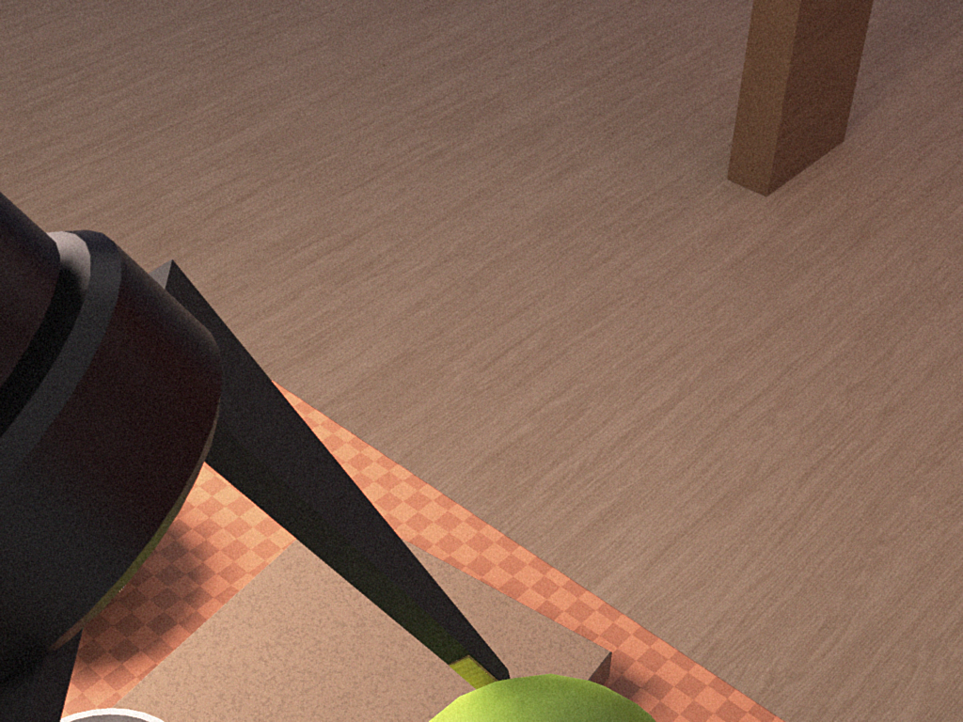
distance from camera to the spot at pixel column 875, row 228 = 269.5 cm
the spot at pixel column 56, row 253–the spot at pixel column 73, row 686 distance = 58.7 cm
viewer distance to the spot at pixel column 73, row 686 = 72.4 cm
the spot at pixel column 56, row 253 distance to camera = 19.0 cm
